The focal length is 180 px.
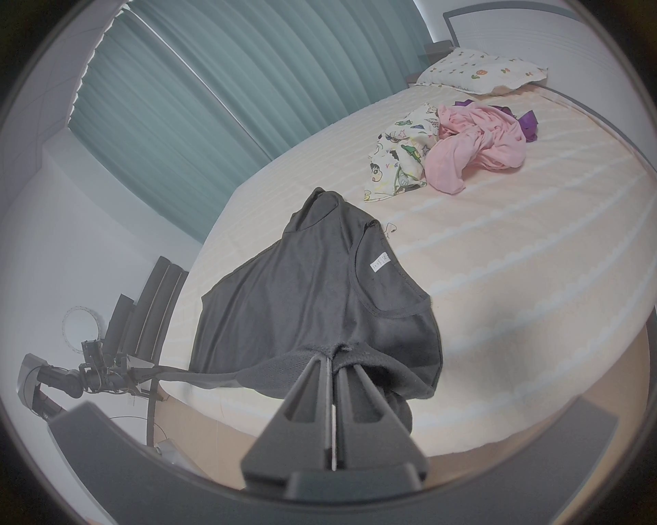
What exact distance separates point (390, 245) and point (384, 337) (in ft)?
0.48

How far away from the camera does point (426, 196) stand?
29.9cm

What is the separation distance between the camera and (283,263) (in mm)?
400

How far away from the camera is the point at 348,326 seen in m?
0.24

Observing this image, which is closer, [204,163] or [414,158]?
[414,158]

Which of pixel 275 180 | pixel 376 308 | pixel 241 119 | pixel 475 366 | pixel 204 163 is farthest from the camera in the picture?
pixel 204 163

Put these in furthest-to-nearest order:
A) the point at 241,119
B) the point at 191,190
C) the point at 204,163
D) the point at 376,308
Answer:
the point at 191,190, the point at 204,163, the point at 241,119, the point at 376,308

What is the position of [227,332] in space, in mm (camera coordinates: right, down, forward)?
(-241, 166, 374)

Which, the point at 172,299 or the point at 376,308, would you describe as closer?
the point at 376,308

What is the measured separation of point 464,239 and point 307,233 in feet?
1.05

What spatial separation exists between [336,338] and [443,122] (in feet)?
1.79

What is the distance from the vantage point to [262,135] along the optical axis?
1.33 m

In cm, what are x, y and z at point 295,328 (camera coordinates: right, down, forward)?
(-5.5, 11.1, 28.7)

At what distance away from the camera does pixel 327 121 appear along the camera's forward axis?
4.232 feet

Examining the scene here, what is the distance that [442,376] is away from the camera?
15.6 centimetres

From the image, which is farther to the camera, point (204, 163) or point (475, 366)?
point (204, 163)

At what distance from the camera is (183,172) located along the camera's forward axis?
4.946ft

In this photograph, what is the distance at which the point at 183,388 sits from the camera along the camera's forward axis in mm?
363

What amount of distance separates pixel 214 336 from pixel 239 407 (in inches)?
8.08

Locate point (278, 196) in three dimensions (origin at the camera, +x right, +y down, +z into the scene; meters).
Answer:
(-0.198, -0.262, 0.666)

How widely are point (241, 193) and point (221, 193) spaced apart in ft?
3.14

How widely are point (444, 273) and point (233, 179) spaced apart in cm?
210.1

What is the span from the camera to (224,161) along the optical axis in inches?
59.29
